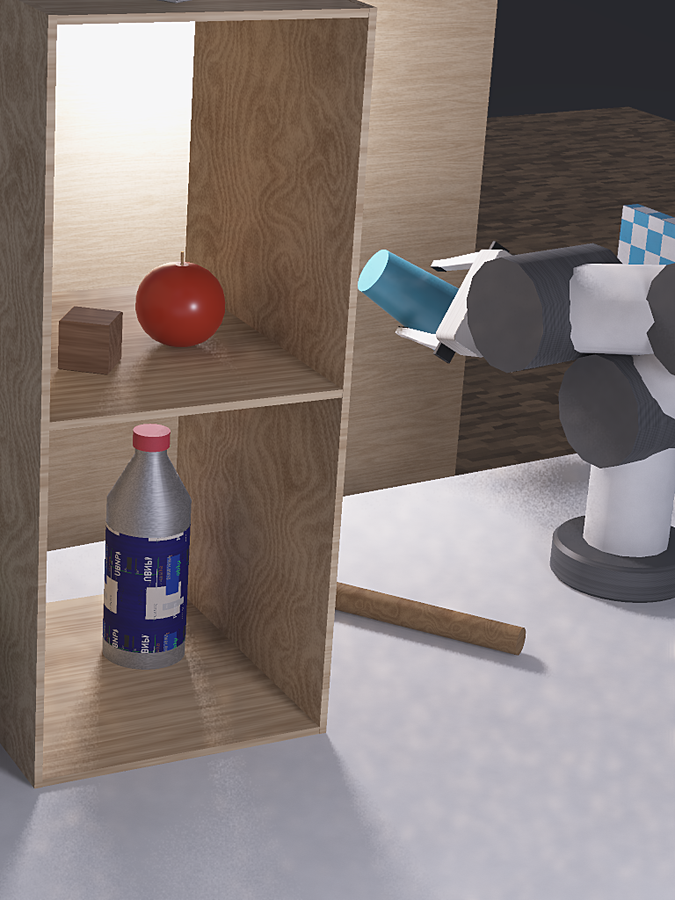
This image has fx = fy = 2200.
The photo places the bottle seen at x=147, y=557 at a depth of 1.77 m.
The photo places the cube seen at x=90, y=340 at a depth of 1.62 m.
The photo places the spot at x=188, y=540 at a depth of 1.79 m.
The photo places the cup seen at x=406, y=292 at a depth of 2.21 m.
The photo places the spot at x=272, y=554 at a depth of 1.77 m.
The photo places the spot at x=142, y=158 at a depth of 2.28 m.
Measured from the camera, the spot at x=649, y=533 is 2.01 m away.
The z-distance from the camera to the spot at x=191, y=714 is 1.74 m.
